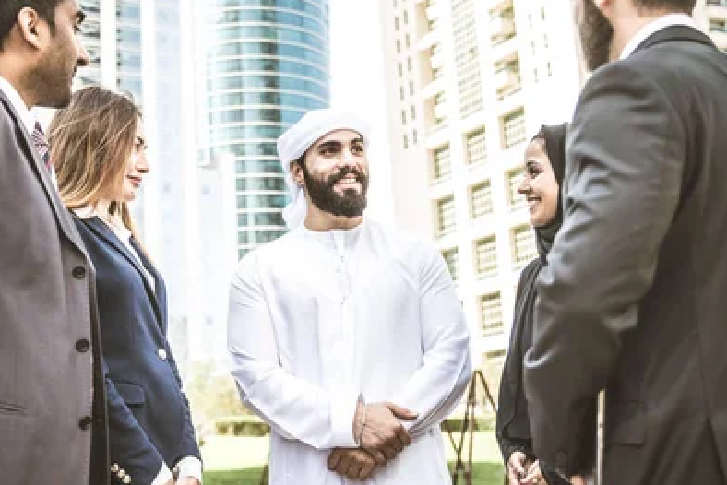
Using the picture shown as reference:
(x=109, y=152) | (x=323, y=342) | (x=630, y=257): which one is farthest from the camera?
(x=323, y=342)

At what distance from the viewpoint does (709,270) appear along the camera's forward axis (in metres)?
1.36

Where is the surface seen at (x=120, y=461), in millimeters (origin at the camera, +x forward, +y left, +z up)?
(1929, 547, -494)

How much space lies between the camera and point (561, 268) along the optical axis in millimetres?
1373

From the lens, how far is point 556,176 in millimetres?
2832

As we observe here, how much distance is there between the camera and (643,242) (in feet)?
4.34

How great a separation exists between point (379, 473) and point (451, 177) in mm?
35598

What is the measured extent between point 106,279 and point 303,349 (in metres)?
0.85

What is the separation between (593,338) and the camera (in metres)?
1.33

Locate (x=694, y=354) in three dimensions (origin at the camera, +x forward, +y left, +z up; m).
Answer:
(1.34, -0.50, -0.17)

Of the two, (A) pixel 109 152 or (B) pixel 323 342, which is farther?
(B) pixel 323 342

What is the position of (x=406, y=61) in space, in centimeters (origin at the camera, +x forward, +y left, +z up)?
(4003, -204, 851)

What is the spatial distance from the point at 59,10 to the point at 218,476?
1461 cm

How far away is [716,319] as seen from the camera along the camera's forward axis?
4.38ft

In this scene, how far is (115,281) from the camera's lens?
2.09 metres

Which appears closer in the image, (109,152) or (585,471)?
(585,471)

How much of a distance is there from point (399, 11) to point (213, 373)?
745 inches

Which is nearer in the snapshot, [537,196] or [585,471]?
[585,471]

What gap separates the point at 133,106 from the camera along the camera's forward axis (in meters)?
2.36

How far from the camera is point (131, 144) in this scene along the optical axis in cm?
234

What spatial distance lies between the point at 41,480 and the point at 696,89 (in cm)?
124

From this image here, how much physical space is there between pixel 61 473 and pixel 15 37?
834 millimetres

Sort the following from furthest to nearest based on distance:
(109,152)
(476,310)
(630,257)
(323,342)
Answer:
1. (476,310)
2. (323,342)
3. (109,152)
4. (630,257)
